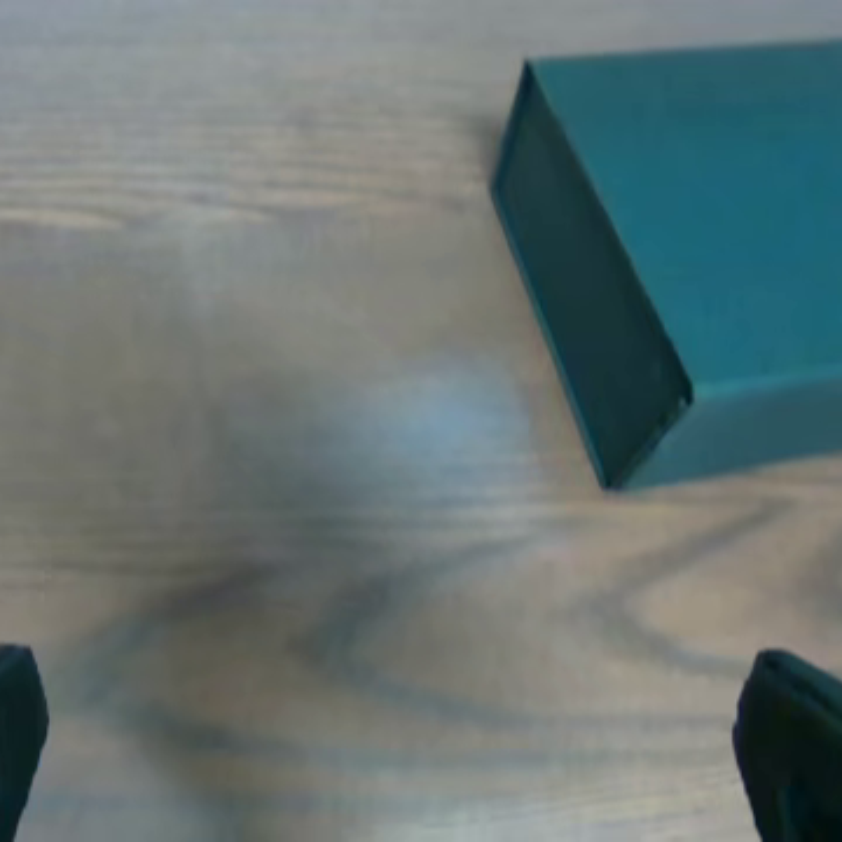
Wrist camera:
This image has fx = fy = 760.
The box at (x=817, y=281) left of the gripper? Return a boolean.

false

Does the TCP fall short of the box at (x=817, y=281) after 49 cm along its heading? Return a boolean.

false

